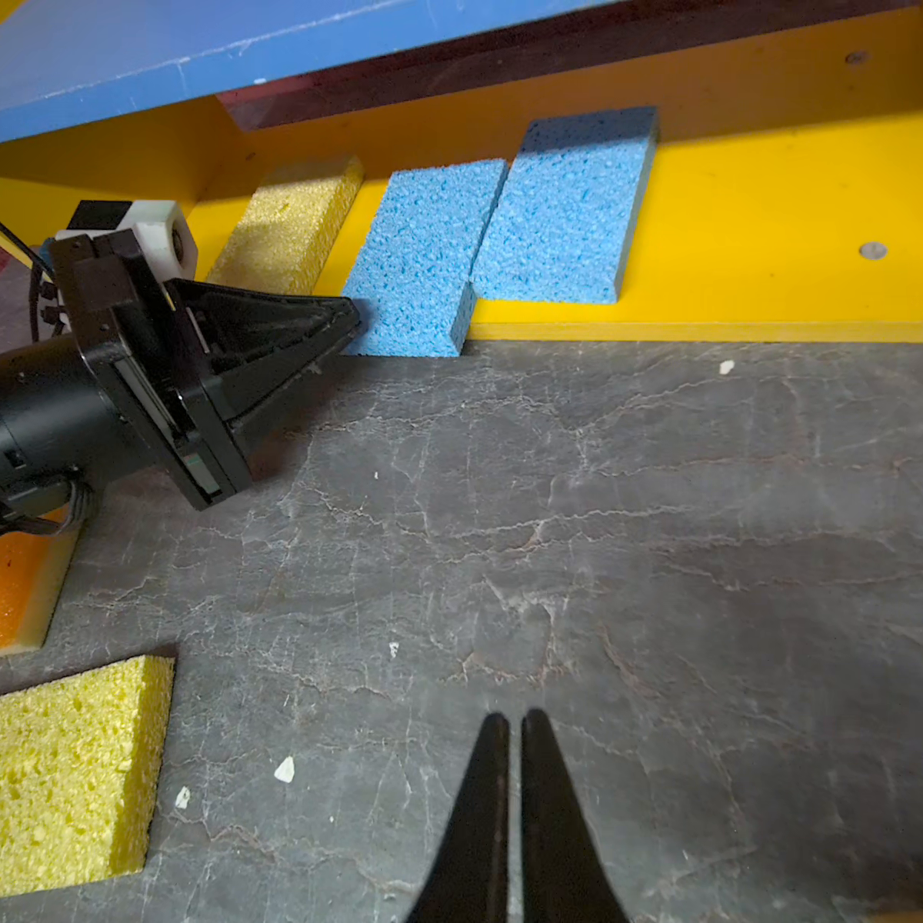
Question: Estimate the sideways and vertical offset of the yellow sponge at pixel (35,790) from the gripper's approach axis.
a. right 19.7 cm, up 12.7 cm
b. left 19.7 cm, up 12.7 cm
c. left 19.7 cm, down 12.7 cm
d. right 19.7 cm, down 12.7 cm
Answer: c

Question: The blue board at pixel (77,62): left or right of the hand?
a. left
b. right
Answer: a

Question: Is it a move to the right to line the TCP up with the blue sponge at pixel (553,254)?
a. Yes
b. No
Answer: a

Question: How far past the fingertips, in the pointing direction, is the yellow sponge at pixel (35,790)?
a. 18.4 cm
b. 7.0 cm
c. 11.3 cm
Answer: b

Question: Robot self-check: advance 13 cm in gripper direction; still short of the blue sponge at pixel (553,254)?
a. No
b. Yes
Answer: b

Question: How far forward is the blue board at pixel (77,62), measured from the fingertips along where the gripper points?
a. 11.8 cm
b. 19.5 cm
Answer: b

